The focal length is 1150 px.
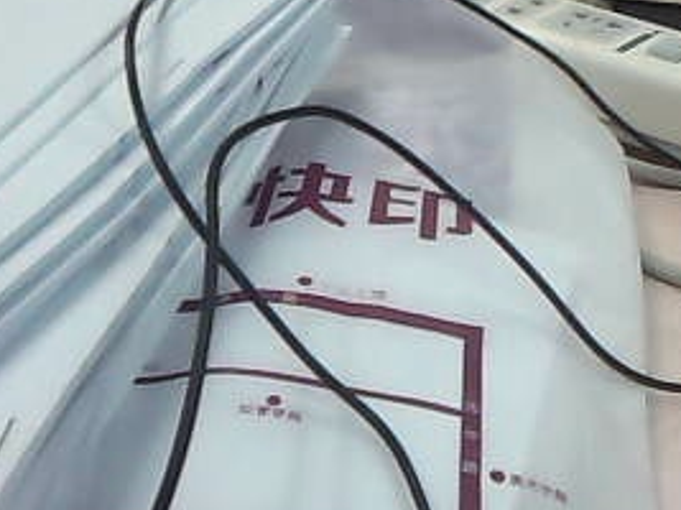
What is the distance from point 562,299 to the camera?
35.6 cm

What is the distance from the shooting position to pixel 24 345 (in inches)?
10.40

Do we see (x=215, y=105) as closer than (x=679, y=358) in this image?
Yes

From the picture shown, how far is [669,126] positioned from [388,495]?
235 millimetres

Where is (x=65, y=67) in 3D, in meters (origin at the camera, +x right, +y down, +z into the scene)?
(-0.079, -0.054, 0.337)

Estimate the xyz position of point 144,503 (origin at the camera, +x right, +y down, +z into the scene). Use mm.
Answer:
(-44, 56, 272)

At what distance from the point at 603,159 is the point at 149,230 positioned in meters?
0.183

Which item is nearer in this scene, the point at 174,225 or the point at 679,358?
the point at 174,225

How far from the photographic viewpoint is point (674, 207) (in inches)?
17.68

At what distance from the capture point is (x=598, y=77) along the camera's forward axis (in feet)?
1.519

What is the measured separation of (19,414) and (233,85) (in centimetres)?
13.8

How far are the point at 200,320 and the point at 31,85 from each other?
8.9 centimetres

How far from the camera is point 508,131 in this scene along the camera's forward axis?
0.416 meters

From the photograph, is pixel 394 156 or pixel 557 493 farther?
pixel 394 156

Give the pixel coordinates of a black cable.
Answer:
(161,164)

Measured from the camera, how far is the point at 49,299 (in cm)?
27.6

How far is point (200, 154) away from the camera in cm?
32.9

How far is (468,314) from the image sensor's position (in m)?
0.340
